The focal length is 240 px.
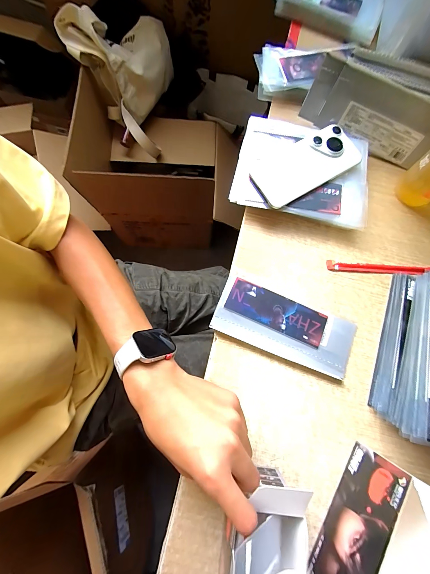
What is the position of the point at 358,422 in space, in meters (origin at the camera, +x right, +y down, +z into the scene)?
(0.185, 0.173, 0.308)

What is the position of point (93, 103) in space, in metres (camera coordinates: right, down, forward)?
(-0.434, -0.657, 0.863)

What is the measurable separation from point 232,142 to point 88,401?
0.920 m

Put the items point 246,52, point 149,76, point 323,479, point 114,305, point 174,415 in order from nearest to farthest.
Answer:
point 174,415, point 114,305, point 323,479, point 149,76, point 246,52

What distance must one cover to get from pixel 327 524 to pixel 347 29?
71.5cm

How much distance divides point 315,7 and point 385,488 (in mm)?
675

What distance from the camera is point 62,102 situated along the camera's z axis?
117.8 cm

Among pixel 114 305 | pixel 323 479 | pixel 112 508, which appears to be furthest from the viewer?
pixel 112 508

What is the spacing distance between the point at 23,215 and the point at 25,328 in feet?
0.426

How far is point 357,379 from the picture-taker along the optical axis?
1.049 feet

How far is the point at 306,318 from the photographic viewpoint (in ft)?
1.069

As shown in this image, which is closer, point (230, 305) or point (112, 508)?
point (230, 305)

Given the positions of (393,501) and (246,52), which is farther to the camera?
(246,52)

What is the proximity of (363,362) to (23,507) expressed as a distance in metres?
0.752

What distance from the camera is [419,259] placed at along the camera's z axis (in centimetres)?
35.6

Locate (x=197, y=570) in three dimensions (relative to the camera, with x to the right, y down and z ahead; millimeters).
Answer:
(-19, 316, 268)

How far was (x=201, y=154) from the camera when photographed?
2.935ft

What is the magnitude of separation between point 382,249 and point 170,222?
0.701 metres

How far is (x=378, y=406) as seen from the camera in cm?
30.1

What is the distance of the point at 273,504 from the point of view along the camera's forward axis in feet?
0.667

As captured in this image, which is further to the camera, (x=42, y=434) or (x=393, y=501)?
(x=42, y=434)

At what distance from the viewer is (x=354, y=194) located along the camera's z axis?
344 mm

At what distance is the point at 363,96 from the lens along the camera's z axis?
342mm
